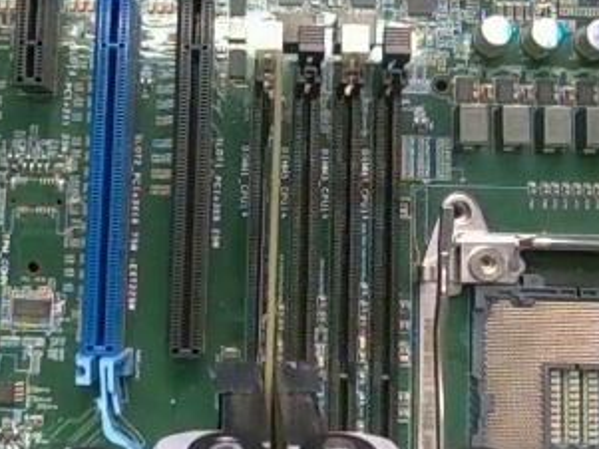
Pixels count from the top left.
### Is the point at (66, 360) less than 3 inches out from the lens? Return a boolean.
False

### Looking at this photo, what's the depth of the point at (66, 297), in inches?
7.7 inches

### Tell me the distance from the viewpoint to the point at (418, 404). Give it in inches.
7.9 inches

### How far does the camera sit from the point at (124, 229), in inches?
7.6 inches

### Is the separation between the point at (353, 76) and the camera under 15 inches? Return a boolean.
True

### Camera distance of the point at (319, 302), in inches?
7.8 inches

